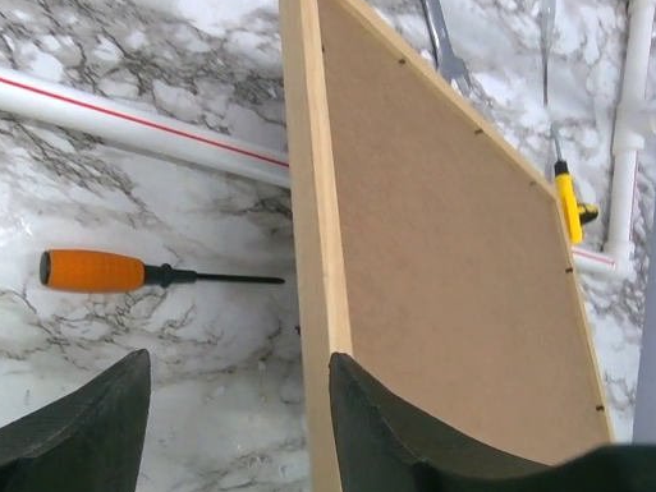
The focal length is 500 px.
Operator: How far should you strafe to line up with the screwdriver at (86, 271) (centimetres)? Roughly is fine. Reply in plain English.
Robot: Maybe 10 centimeters to the left.
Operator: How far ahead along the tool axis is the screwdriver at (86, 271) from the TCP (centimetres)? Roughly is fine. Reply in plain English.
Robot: The screwdriver at (86, 271) is 14 centimeters ahead.
